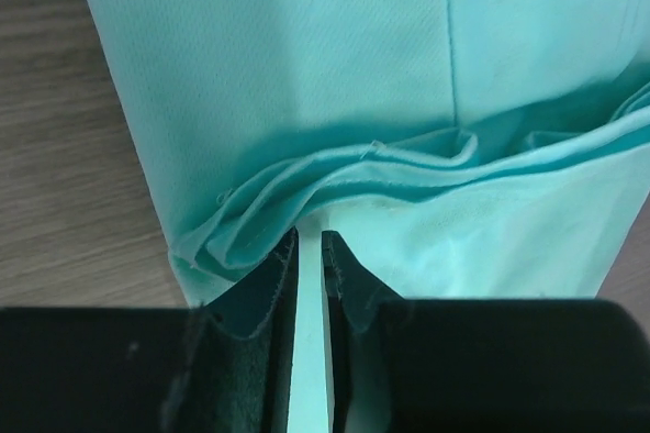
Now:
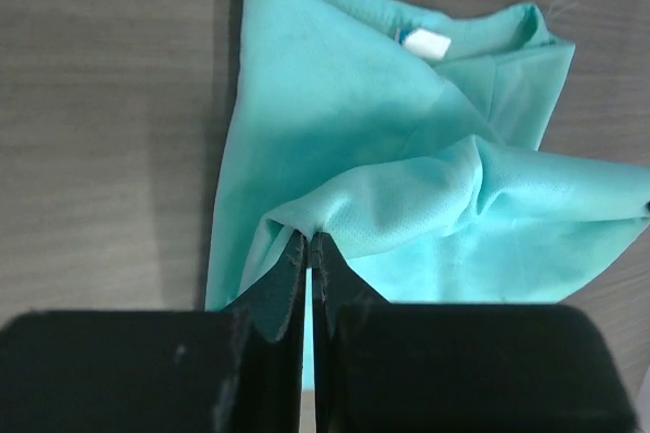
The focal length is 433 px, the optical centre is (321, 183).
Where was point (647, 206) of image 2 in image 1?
out of view
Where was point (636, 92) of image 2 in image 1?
out of view
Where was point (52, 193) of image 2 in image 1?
out of view
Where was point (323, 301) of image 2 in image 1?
on the gripper
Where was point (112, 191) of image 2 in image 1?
out of view
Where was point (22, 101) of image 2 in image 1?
out of view
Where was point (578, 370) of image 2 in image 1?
on the gripper
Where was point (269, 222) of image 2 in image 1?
moved
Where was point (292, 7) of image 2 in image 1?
out of view
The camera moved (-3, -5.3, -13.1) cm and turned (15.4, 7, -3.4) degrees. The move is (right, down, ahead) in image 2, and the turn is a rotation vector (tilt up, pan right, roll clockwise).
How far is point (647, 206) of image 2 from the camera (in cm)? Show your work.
Match in image 1: out of view, so can't triangulate
Estimated depth ≈ 20.6 cm
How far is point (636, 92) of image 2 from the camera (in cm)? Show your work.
Match in image 1: out of view, so can't triangulate
Estimated depth ≈ 36.2 cm
